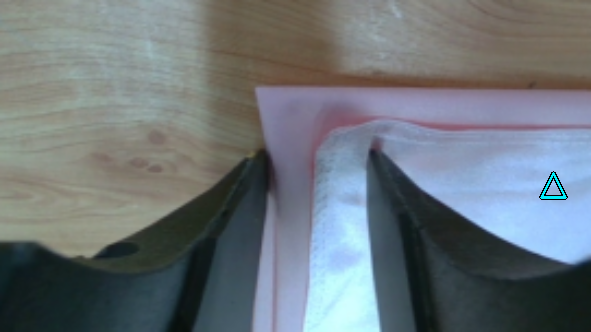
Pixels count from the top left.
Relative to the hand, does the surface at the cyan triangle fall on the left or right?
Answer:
Pretty sure it's right.
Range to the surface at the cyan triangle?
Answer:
165 mm.
